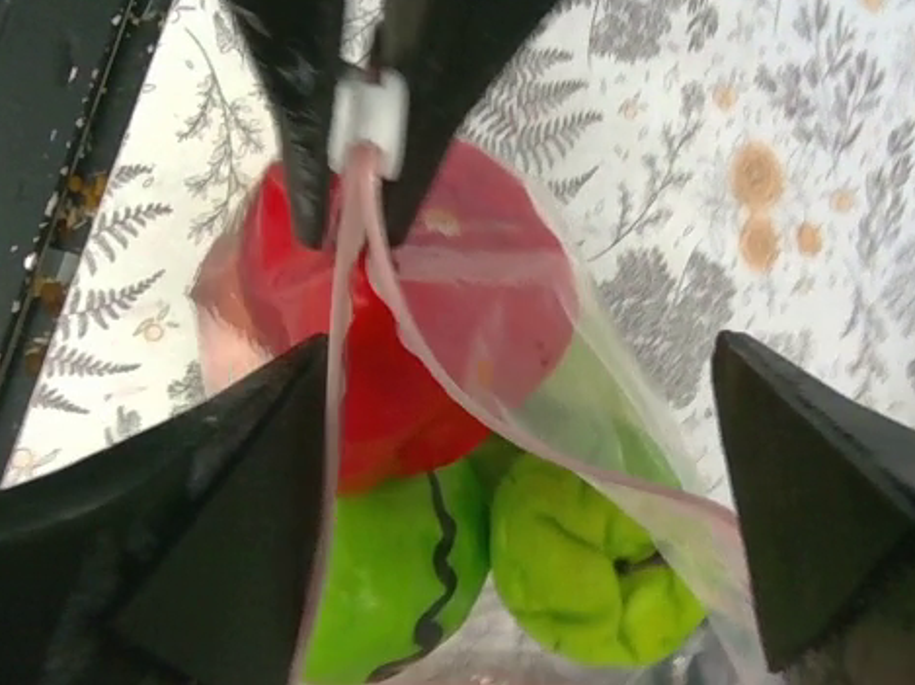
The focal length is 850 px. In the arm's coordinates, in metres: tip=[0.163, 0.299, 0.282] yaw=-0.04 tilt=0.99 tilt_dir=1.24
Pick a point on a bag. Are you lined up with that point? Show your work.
Bag: at (607, 549)
Going straight down, the gripper lands at: (306, 316)
Offset right in the picture ≈ 0.056 m
Offset up in the picture ≈ -0.062 m
Picture right, in the arm's axes = (cos(yaw), sin(yaw)) = (cos(-0.04), sin(-0.04)) = (0.999, -0.040)
Picture up, in the arm's axes = (-sin(yaw), cos(yaw)) = (0.040, 0.999)
Move = offset right * picture right + offset up * picture up = 0.056 * (0.999, -0.040) + (-0.062) * (0.040, 0.999) = (0.053, -0.064) m
New position = tip + move = (0.163, 0.299) + (0.053, -0.064) = (0.216, 0.235) m
Length of the move = sqrt(0.053^2 + (-0.064)^2) = 0.083 m
Lined up (within 0.02 m)? 0.083 >= 0.02, so no
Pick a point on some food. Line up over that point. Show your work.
Food: at (412, 527)
Going straight down, the gripper lands at: (306, 316)
Offset right in the picture ≈ 0.003 m
Offset up in the picture ≈ -0.054 m
Picture right, in the arm's axes = (cos(yaw), sin(yaw)) = (cos(-0.04), sin(-0.04)) = (0.999, -0.040)
Picture up, in the arm's axes = (-sin(yaw), cos(yaw)) = (0.040, 0.999)
Move = offset right * picture right + offset up * picture up = 0.003 * (0.999, -0.040) + (-0.054) * (0.040, 0.999) = (0.001, -0.054) m
New position = tip + move = (0.163, 0.299) + (0.001, -0.054) = (0.164, 0.245) m
Length of the move = sqrt(0.001^2 + (-0.054)^2) = 0.054 m
Already lined up (within 0.02 m)? 0.054 >= 0.02, so no
